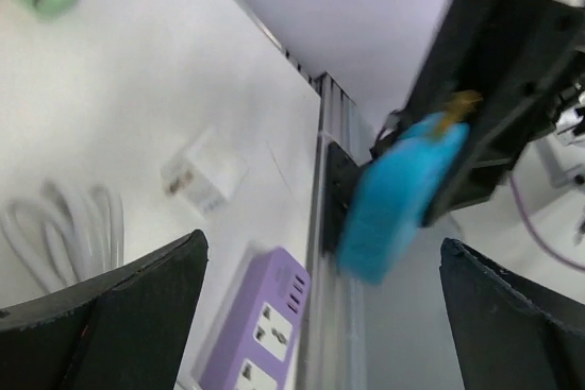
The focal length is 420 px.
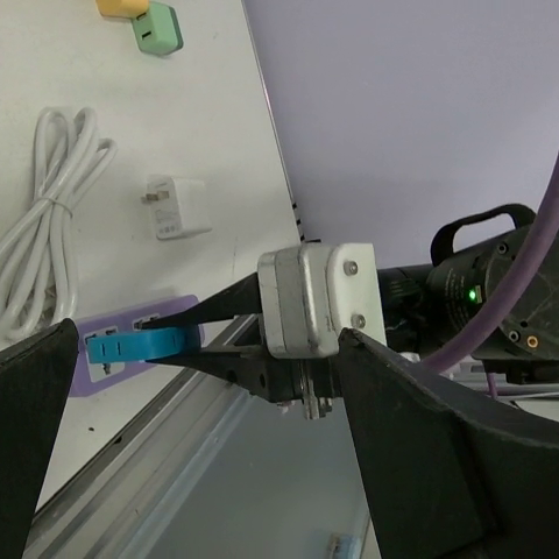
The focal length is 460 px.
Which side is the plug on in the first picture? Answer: right
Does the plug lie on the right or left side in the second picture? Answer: left
